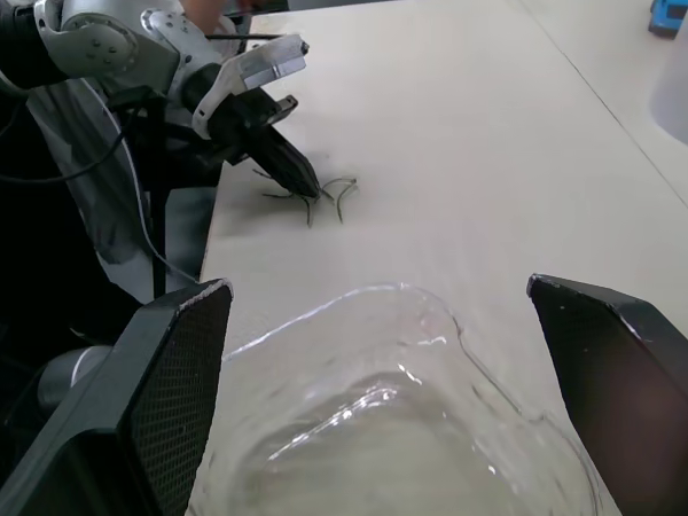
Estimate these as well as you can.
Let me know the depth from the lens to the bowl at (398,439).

25.4 cm

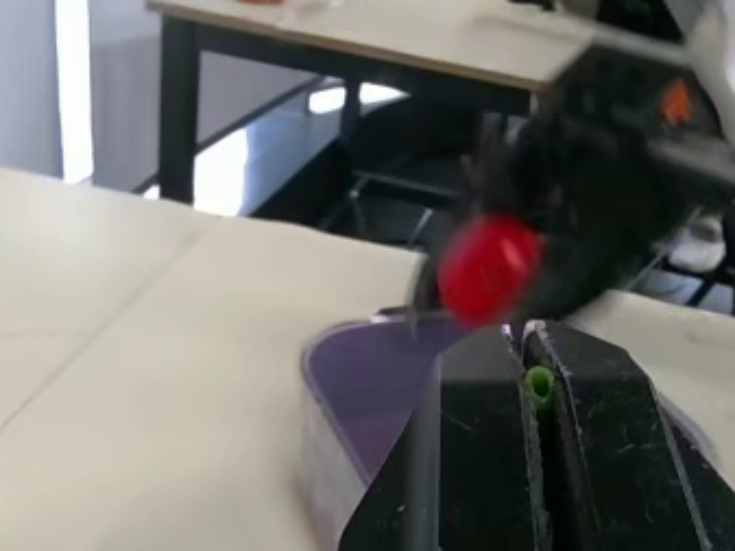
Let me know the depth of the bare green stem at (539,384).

7.9 cm

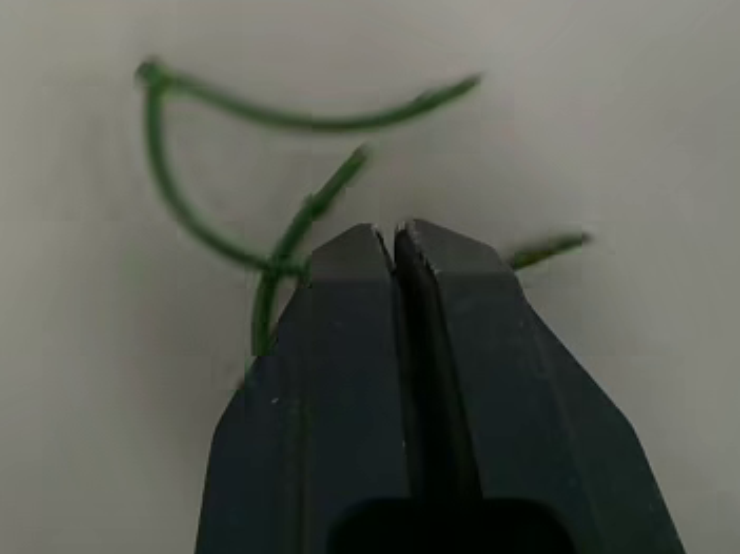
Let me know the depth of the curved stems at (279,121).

11.3 cm

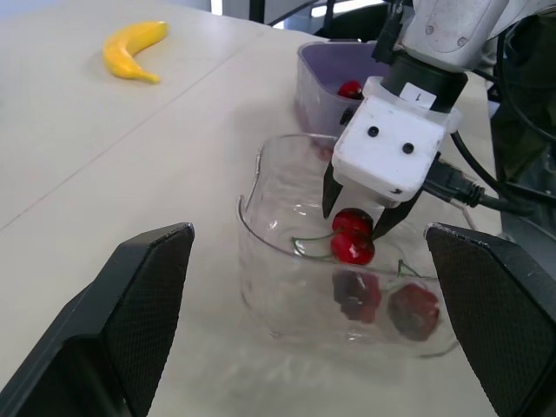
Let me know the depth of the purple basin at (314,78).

32.9 cm

